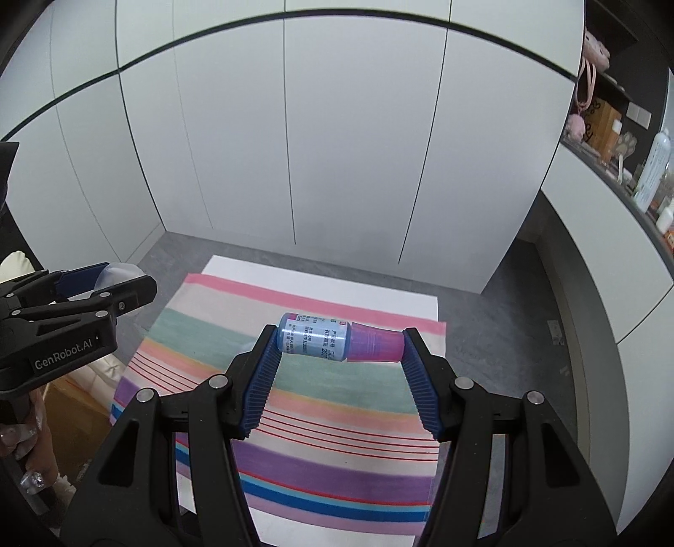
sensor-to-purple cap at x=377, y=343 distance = 11 cm
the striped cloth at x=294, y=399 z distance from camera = 39 cm
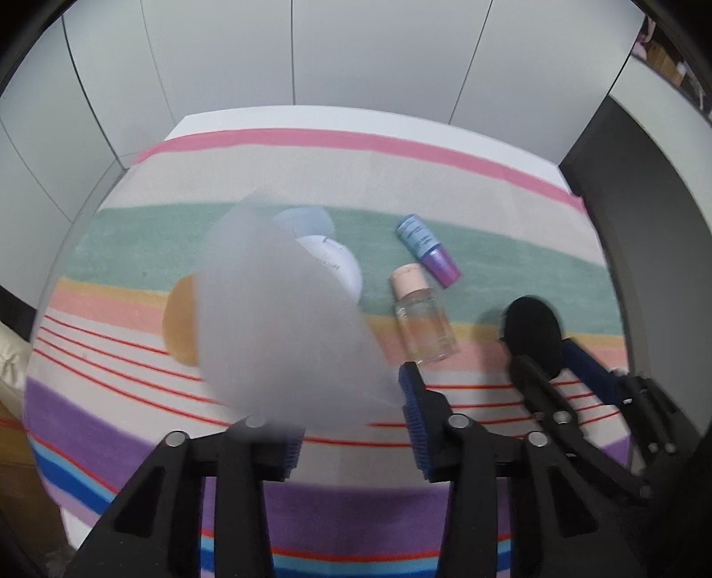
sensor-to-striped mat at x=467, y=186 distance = 24 cm
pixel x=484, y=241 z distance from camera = 21 cm
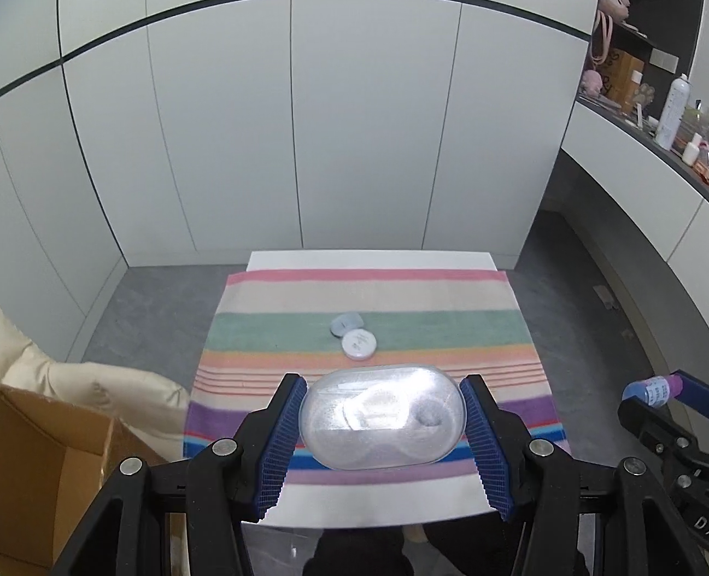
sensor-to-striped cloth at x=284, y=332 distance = 58 cm
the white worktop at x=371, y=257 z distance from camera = 72 cm
